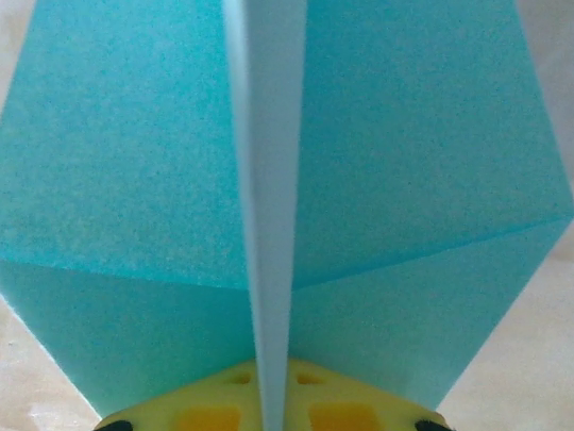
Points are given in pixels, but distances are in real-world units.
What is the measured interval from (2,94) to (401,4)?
0.256 ft

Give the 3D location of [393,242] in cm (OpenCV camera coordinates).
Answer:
(1.7, 0.4, 6.8)

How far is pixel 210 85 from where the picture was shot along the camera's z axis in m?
0.069

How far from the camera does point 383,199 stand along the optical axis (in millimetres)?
69

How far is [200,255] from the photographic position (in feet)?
0.212

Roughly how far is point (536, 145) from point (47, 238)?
8.5 centimetres

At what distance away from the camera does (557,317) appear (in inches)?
3.69

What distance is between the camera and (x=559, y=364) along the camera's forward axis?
0.097m

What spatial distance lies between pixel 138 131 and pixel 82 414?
0.078 m

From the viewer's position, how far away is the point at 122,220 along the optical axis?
0.212 ft

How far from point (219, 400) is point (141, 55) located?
6.0 centimetres

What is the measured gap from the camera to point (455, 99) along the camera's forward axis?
73mm

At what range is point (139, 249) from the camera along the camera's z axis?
64 mm

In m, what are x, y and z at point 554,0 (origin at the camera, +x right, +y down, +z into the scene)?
(0.048, -0.039, 0.077)

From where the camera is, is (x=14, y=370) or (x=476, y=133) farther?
(x=14, y=370)

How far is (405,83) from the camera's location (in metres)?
0.072

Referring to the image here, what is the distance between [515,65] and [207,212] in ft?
0.199

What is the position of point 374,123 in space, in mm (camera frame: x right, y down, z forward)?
(15, -15, 70)

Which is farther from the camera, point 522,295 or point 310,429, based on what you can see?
point 522,295

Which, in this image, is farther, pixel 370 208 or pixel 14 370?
pixel 14 370

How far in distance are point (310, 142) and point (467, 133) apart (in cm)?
2.8
